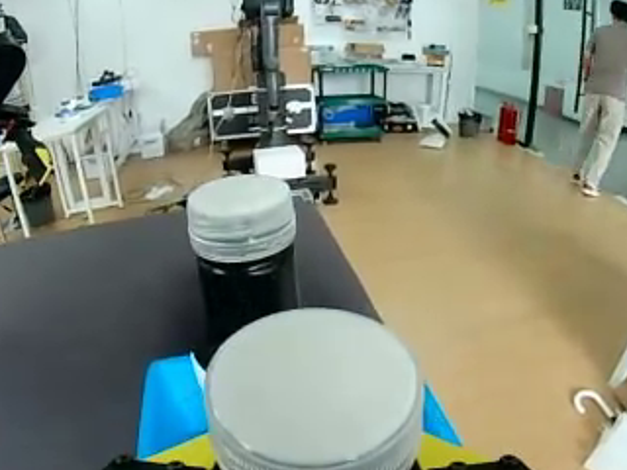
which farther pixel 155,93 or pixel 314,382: pixel 155,93
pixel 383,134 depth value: 398 centimeters
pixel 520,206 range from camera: 249 centimeters
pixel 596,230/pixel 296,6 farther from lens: pixel 296,6
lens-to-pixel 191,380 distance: 26 centimeters
